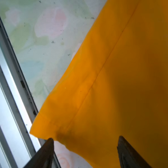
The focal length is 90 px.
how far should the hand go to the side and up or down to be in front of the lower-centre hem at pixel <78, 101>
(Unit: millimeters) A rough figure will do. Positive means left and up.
[5, 19]
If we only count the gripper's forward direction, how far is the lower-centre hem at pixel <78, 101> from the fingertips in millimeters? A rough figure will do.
36
